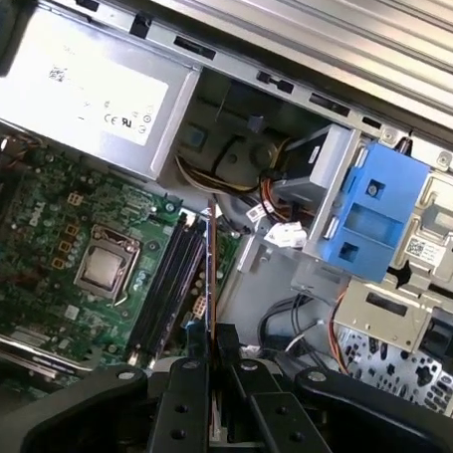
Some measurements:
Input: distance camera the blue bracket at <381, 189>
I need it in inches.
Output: It's 9.8 inches away.
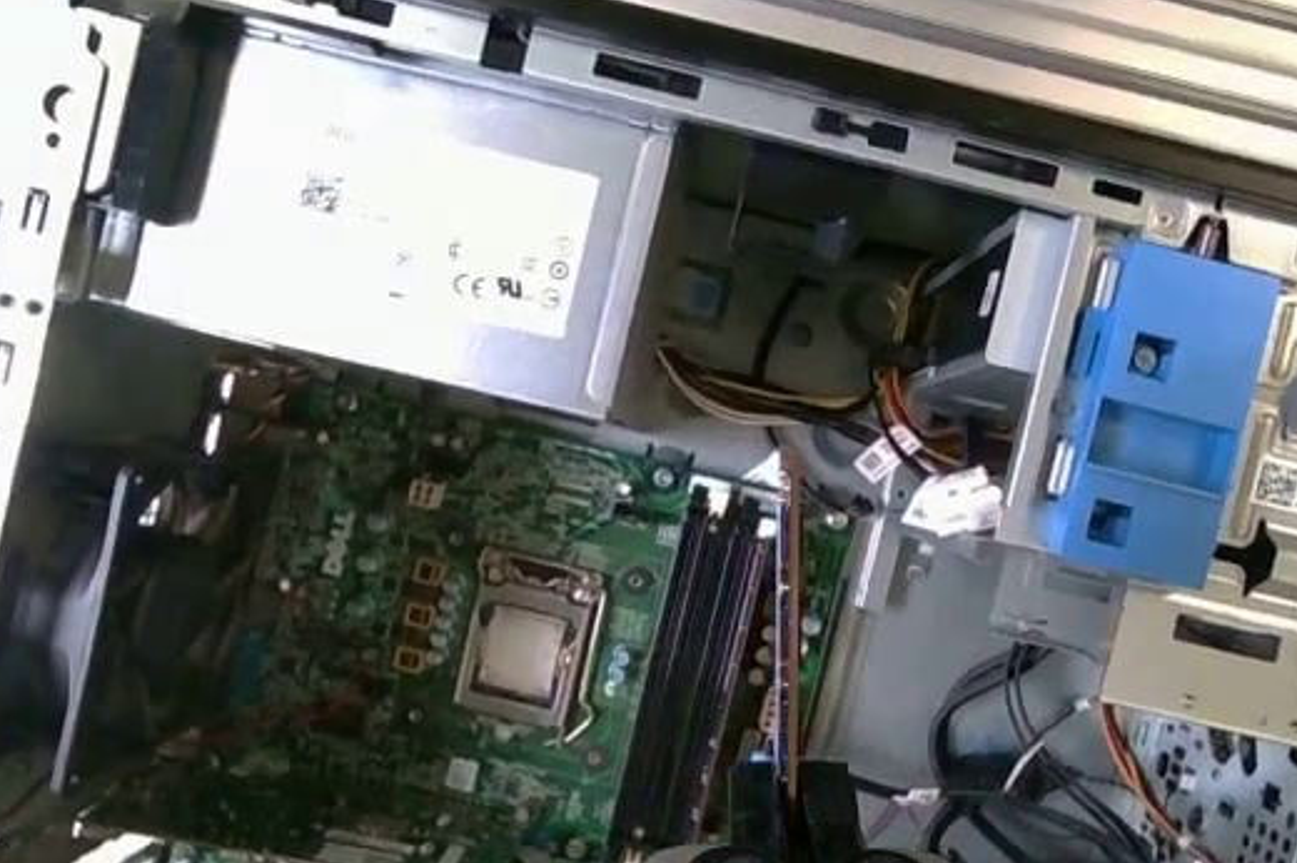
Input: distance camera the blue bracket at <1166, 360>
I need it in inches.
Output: It's 9.8 inches away.
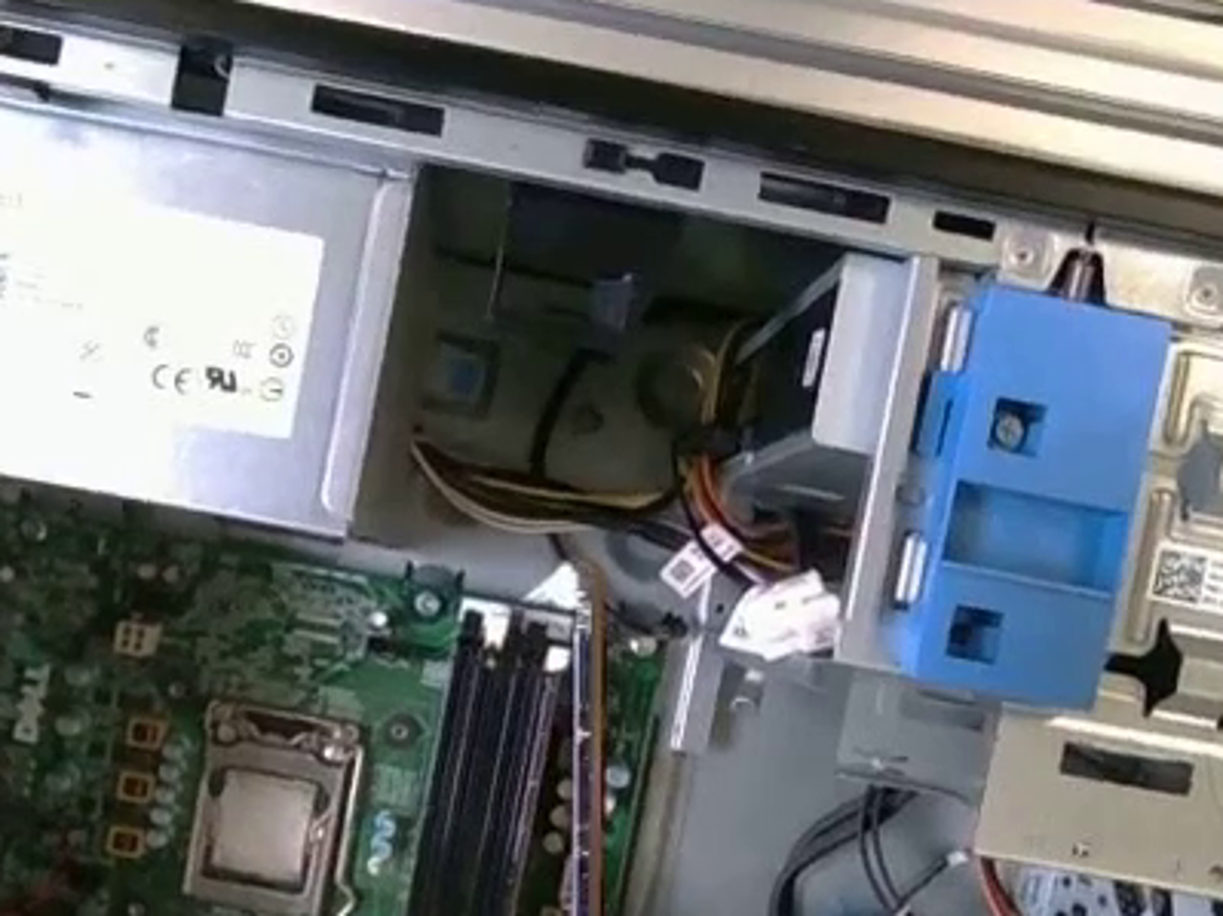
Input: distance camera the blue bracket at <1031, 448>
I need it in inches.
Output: It's 9.7 inches away.
